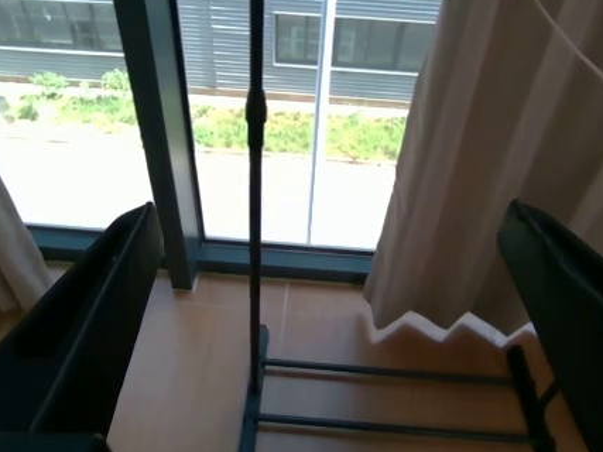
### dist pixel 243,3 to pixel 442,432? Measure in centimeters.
119.7 centimeters

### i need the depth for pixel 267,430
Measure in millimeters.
1214 millimeters

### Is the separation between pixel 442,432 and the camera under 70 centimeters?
no

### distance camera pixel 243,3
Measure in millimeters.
1093 millimeters

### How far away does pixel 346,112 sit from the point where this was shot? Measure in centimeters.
126.5 centimeters

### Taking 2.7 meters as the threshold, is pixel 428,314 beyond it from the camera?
no

